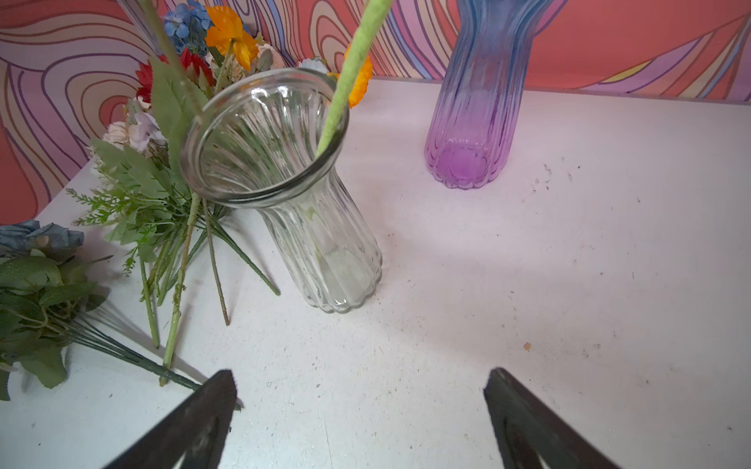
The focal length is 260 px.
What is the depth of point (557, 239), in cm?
30.9
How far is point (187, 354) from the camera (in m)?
0.315
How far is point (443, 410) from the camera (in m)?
0.250
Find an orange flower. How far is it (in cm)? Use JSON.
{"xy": [225, 33], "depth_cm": 31.6}
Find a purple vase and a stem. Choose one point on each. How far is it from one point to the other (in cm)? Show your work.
Purple vase: at (468, 144), depth ≈ 29.8 cm
Stem: at (176, 323), depth ≈ 31.7 cm
Gap across the image ≈ 39.6 cm
Depth gap = 31.7 - 29.8 = 1.9 cm
Straight-line distance = √(gap across the image² + depth gap²) = √(39.6² + 1.9²) = 39.6 cm
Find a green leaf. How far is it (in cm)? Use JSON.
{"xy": [61, 294], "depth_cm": 31.0}
